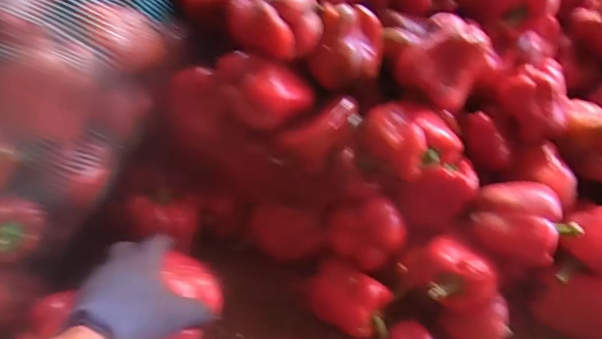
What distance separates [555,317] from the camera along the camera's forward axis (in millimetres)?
550

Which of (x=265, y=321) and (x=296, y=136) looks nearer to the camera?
(x=296, y=136)

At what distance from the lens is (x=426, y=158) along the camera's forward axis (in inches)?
20.15

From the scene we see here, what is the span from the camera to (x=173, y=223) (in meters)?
0.61

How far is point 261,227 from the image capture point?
24.46 inches

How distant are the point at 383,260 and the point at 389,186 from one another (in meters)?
0.10

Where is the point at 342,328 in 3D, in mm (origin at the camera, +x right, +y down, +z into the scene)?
(54, 204, 589)

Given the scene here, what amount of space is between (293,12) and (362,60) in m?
0.10

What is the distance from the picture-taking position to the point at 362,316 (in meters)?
0.59

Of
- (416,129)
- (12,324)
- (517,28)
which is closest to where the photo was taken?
(416,129)

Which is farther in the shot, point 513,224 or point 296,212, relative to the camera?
point 296,212

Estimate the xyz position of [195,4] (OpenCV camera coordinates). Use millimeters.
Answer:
(-131, -206, 573)

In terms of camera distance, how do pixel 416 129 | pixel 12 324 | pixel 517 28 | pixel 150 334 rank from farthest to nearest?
pixel 517 28
pixel 12 324
pixel 416 129
pixel 150 334

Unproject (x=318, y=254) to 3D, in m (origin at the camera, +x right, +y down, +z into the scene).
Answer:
(0.024, 0.112, 0.610)

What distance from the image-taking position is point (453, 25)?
20.14 inches

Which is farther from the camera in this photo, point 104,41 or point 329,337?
point 329,337

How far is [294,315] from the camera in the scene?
1.977 ft

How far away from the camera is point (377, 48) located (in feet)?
1.84

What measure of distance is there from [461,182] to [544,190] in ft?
0.30

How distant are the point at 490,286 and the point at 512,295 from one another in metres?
0.07

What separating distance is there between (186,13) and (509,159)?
1.469 feet

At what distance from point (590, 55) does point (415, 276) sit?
38.4cm

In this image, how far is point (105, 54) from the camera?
50.5 cm
